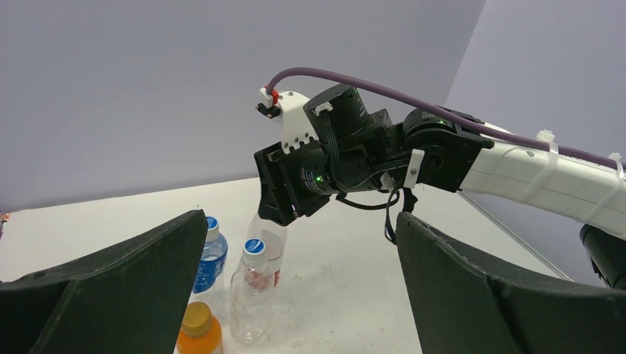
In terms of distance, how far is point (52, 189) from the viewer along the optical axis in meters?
0.680

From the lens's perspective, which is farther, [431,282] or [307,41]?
[307,41]

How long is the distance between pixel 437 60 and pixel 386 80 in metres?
0.174

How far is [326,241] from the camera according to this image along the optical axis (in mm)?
729

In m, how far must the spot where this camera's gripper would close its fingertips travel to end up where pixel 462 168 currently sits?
0.205

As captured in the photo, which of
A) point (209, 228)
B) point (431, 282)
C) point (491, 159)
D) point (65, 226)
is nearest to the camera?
point (431, 282)

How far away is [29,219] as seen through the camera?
0.664 metres

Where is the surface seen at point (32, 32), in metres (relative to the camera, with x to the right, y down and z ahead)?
(-0.455, -0.242, 0.516)

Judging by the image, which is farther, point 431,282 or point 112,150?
point 112,150

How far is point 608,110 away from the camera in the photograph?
0.675m

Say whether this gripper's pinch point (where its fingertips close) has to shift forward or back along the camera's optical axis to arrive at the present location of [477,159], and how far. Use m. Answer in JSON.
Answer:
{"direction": "forward", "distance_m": 0.136}

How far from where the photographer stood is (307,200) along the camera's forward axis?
0.392 meters

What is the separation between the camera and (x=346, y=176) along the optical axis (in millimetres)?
319

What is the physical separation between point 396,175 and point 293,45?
20.37 inches

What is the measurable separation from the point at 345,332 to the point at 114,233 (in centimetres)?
51.0

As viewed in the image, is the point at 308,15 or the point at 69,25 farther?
the point at 308,15

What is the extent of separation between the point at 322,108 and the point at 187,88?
1.577 feet

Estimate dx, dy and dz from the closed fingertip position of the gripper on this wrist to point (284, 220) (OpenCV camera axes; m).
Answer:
(-0.028, 0.032, 0.254)

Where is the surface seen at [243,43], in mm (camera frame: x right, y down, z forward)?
(-142, -286, 663)

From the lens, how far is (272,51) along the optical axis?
700mm

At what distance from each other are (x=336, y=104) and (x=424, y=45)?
0.706m

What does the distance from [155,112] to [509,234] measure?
36.77 inches

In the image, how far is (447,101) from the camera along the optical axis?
1.035m

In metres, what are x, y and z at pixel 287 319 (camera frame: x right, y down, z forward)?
(-0.042, 0.246, 0.564)

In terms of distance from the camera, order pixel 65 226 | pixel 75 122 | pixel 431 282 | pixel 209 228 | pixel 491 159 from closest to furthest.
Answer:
pixel 431 282 → pixel 491 159 → pixel 209 228 → pixel 75 122 → pixel 65 226

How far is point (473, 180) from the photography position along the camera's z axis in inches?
11.72

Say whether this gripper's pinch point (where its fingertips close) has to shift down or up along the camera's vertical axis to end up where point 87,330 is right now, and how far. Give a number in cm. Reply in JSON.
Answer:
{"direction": "down", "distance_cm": 1.7}
